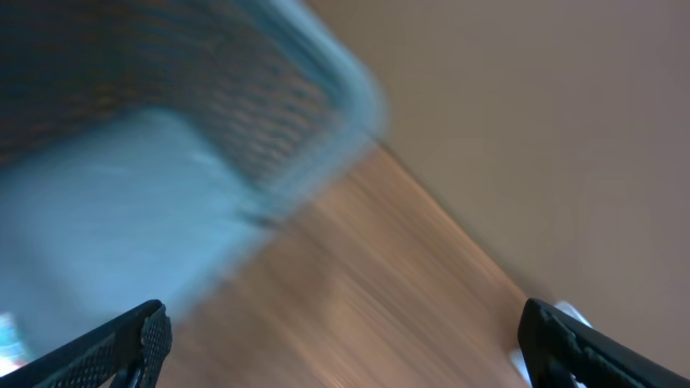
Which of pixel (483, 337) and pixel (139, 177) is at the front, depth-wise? Pixel (139, 177) is in front.
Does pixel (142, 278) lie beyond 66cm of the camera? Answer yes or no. no
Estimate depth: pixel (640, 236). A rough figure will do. Close to 49cm.
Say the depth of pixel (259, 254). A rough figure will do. Somewhere near 49cm.
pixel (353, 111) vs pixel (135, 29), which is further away Pixel (135, 29).
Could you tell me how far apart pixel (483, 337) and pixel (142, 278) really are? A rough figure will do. Straight line: 52cm.
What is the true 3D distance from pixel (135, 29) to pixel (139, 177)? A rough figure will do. That's roughly 17cm.
